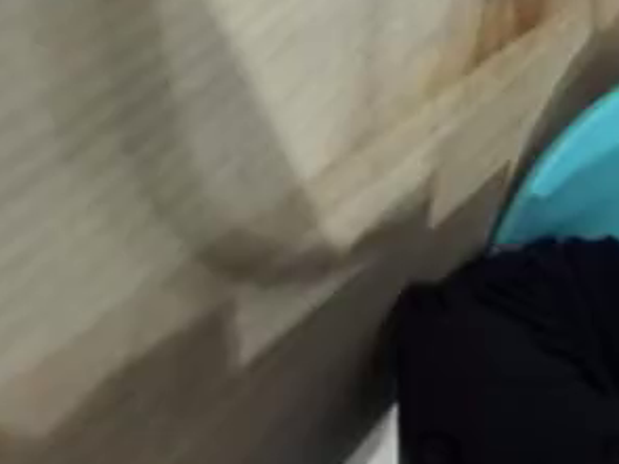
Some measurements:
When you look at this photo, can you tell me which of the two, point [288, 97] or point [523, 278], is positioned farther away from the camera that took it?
point [523, 278]
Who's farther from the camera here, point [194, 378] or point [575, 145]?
point [575, 145]
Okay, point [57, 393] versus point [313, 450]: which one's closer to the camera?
point [57, 393]
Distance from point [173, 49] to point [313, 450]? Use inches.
3.7
